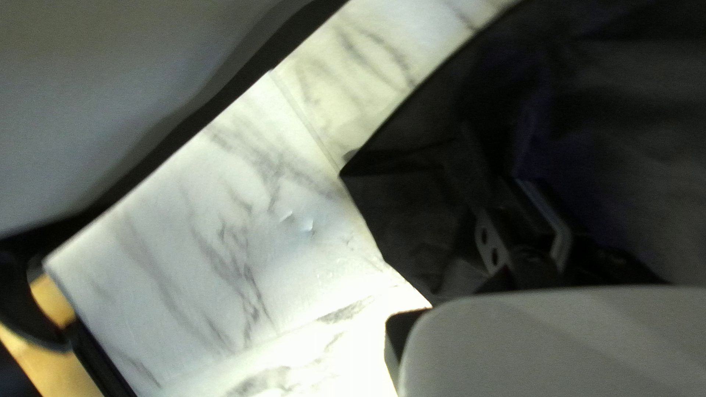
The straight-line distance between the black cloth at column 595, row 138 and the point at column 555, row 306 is 155 millimeters.
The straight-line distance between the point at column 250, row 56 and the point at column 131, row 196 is 148 millimeters.
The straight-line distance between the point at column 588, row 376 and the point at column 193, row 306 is 314 millimeters.
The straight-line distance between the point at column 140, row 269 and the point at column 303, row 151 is 187 millimeters.
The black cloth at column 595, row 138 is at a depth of 195 millimeters.
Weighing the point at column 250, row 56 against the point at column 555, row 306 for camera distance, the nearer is the point at column 555, row 306.
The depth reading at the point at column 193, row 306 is 322 millimeters.
